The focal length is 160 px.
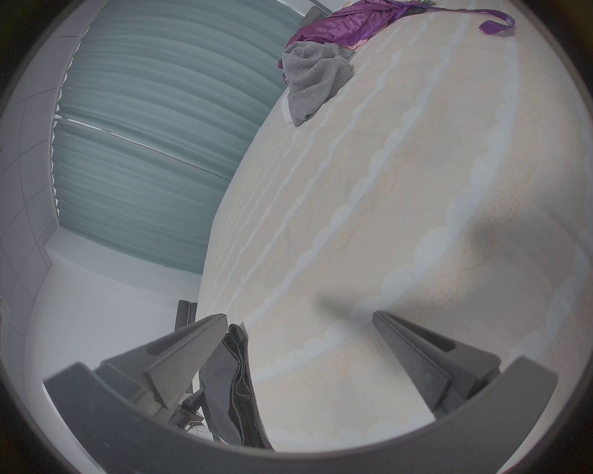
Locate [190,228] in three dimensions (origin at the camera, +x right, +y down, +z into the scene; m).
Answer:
(-1.284, -0.109, 1.728)

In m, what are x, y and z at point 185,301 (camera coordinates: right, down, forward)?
(-1.547, 0.886, 1.867)

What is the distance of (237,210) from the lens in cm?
50.9

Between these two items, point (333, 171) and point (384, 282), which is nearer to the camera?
point (384, 282)

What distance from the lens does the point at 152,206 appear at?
55.27 inches

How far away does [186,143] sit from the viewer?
45.13 inches

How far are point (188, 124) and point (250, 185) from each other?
4.179 ft

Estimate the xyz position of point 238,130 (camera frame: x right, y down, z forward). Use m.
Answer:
(-0.513, -0.955, 1.218)

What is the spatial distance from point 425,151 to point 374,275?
0.096m

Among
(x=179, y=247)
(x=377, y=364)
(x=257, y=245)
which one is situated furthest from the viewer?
(x=179, y=247)

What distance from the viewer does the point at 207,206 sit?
5.296 ft

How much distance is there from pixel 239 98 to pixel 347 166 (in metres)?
1.513

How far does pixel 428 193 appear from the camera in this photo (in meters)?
0.081

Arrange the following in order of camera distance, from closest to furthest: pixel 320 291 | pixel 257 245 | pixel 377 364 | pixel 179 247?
pixel 377 364 < pixel 320 291 < pixel 257 245 < pixel 179 247

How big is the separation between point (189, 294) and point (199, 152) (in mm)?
1852

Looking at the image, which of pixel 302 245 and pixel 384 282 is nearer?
pixel 384 282

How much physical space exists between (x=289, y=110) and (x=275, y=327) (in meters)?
0.405

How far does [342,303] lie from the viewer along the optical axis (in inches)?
4.34

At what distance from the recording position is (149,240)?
1.632 m

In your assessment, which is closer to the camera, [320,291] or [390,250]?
[390,250]

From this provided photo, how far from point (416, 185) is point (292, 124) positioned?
36.1cm

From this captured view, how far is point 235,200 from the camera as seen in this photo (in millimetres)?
633

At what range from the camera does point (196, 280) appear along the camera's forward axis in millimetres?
2145
